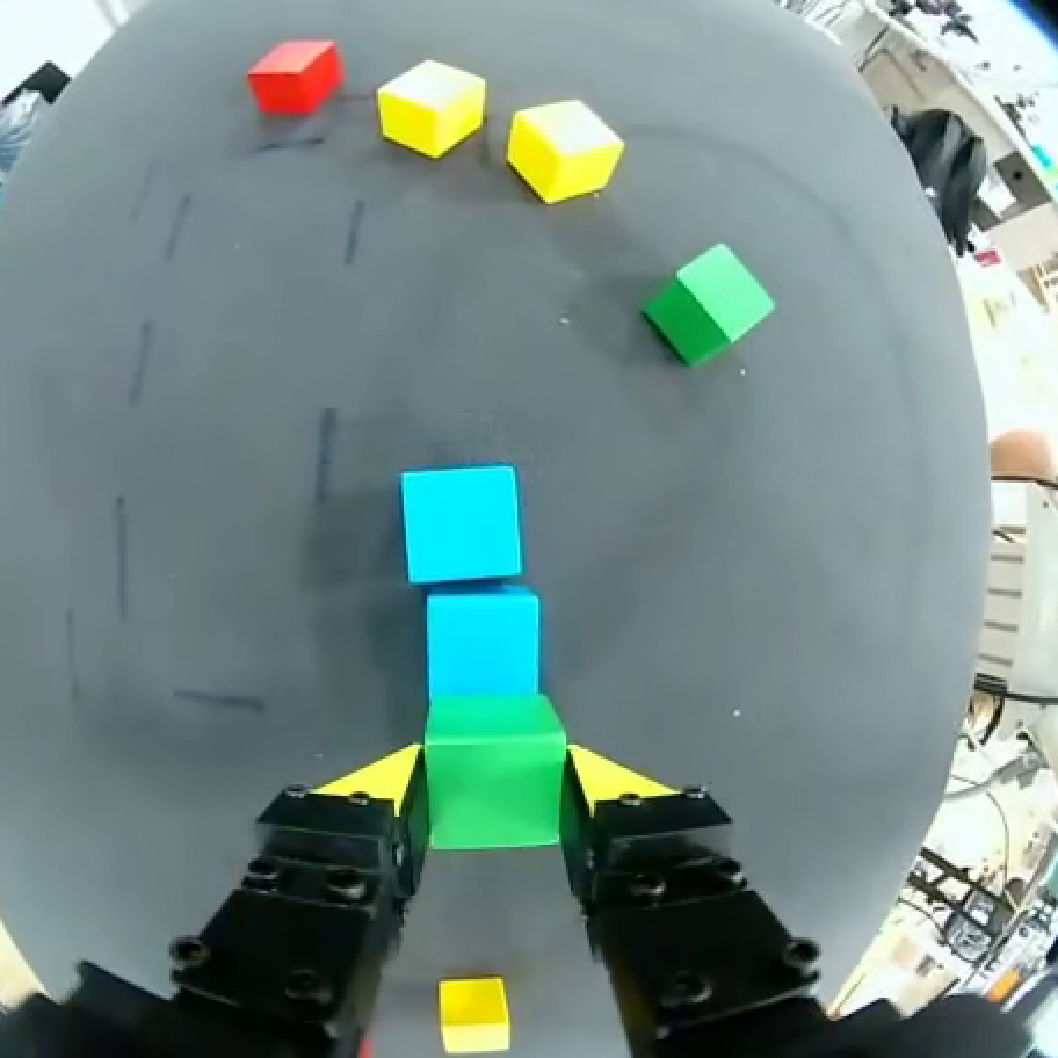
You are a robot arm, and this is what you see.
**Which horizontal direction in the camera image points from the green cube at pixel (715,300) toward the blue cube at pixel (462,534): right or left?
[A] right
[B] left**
[B] left

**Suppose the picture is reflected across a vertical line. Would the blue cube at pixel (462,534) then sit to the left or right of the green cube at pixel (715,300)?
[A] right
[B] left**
[A] right

